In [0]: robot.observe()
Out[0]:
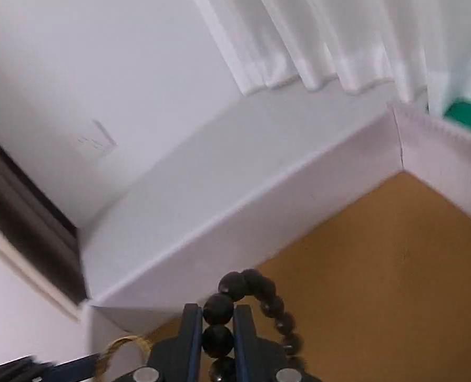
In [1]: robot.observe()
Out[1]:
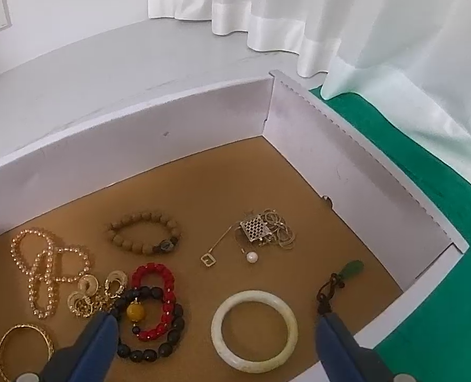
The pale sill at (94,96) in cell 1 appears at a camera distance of 524 millimetres.
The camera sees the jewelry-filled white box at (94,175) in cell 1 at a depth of 352 millimetres.
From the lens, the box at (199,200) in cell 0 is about 602 millimetres away.
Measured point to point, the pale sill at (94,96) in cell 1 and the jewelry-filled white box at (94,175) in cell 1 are 247 millimetres apart.
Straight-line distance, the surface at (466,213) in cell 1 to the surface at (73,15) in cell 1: 933 millimetres.
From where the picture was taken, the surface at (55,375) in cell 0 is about 180 millimetres away.
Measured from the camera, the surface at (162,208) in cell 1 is 360 millimetres away.
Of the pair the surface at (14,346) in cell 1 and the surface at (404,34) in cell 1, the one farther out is the surface at (404,34) in cell 1.
